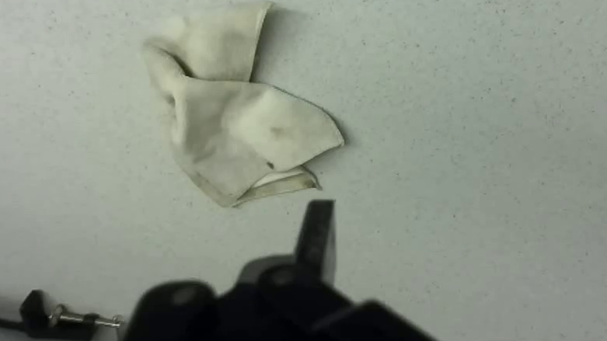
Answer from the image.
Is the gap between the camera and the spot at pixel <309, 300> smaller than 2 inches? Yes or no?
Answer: no
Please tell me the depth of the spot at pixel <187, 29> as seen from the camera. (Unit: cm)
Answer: Roughly 52.4 centimeters.
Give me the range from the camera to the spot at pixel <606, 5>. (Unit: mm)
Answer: Depth: 447 millimeters.
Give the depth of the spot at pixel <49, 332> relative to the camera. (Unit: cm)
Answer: Estimated at 73.6 centimeters.
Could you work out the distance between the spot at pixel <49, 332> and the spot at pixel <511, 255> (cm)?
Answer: That's roughly 55.0 centimeters.
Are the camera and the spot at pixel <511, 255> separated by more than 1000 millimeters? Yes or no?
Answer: no
